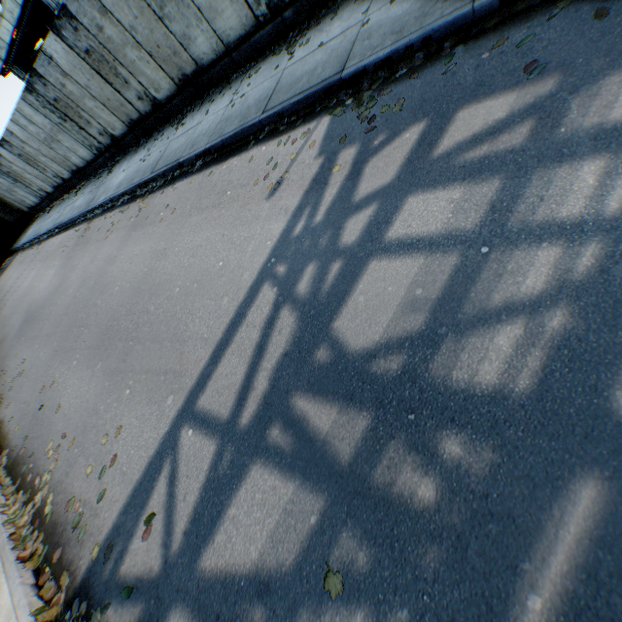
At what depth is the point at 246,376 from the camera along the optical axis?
129 inches

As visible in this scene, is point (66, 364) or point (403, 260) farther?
point (66, 364)

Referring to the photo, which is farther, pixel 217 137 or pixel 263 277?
pixel 217 137

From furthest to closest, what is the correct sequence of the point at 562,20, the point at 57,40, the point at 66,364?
the point at 57,40
the point at 66,364
the point at 562,20

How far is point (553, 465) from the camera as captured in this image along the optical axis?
165cm

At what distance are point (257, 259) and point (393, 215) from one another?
6.21 ft

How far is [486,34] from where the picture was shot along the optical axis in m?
3.57

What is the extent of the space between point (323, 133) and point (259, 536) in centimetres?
502

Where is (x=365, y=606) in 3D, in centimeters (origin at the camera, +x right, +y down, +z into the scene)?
(32, 174, 183)

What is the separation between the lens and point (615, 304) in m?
1.81

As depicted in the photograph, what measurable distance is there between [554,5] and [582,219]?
109 inches

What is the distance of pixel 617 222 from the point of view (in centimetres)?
199

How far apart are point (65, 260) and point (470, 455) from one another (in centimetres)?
1403

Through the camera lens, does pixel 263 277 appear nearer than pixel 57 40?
Yes

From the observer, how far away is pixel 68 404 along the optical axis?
5527 millimetres

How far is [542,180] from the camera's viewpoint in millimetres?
2396

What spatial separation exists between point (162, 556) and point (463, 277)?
11.8 feet

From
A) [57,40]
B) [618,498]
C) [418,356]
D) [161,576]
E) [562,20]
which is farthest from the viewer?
[57,40]

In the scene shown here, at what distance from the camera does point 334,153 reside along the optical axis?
427 cm

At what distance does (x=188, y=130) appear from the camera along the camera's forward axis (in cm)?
882

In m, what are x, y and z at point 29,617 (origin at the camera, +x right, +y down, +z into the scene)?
(-2.90, 3.16, 3.21)

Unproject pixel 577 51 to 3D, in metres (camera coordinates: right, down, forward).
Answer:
(2.36, -2.29, 2.75)

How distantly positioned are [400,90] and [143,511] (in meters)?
5.80
